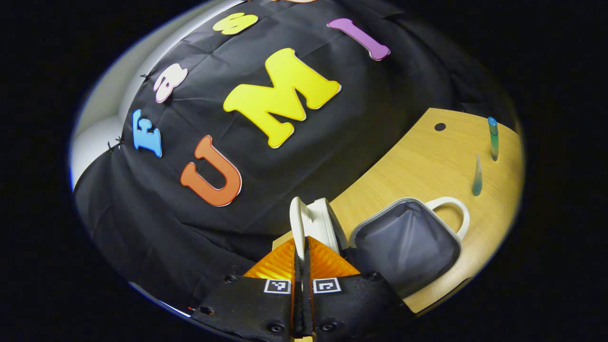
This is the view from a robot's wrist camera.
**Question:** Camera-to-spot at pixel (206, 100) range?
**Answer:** 42.0 cm

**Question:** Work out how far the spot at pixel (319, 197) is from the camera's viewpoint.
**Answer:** 60.9 cm

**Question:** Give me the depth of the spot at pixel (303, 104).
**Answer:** 45.2 cm

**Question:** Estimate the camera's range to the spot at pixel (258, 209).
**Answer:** 61.5 cm

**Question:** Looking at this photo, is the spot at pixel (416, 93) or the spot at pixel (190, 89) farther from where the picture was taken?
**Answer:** the spot at pixel (416, 93)

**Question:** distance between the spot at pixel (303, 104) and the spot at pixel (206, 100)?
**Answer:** 36.5 cm

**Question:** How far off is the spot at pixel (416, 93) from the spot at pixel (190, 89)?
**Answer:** 95.9 cm

